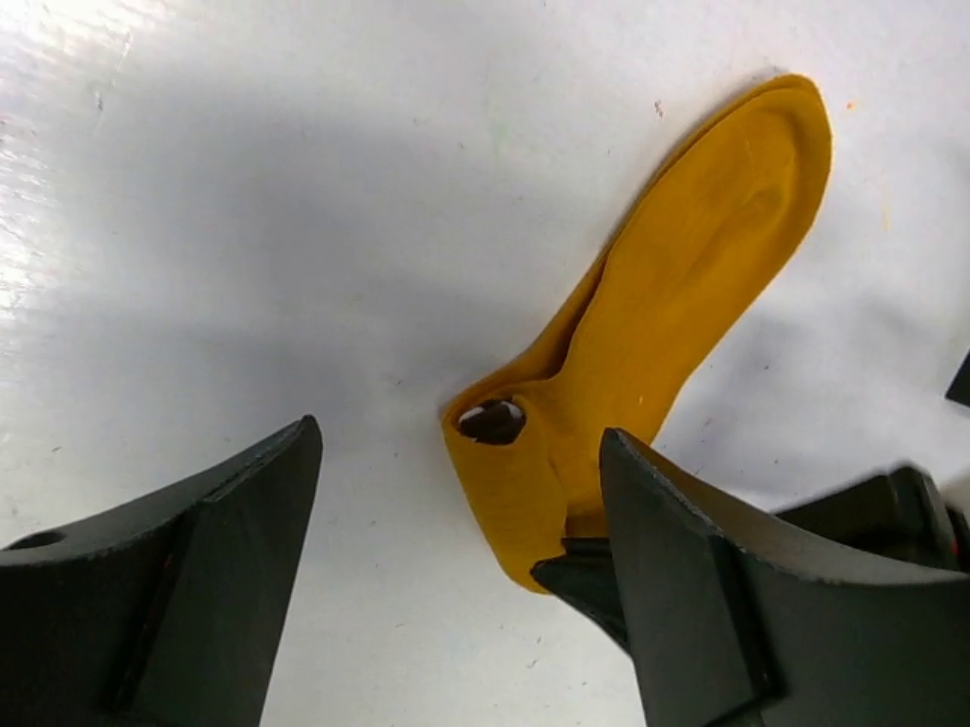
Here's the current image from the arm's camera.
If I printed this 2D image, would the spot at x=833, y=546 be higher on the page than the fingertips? no
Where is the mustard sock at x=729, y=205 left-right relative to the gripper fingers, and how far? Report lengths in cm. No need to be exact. 10 cm to the right
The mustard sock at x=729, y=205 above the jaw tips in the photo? yes
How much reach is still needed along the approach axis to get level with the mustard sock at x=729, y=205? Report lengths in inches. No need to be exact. approx. 5 in
